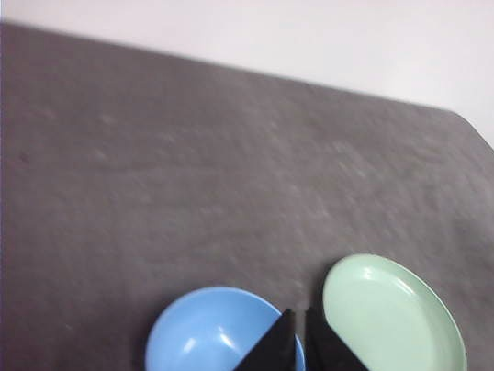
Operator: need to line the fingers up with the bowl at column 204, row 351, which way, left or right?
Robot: Left
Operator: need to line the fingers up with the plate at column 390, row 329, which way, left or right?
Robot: Right
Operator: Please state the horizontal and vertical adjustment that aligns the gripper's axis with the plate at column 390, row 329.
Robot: Right: 10.9 centimetres; down: 23.4 centimetres
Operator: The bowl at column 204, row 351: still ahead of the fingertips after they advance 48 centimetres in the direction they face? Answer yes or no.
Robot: No
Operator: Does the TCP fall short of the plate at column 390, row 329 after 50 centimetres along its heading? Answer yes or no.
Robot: No
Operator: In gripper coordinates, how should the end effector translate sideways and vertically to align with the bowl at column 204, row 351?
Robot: Left: 9.1 centimetres; down: 17.9 centimetres
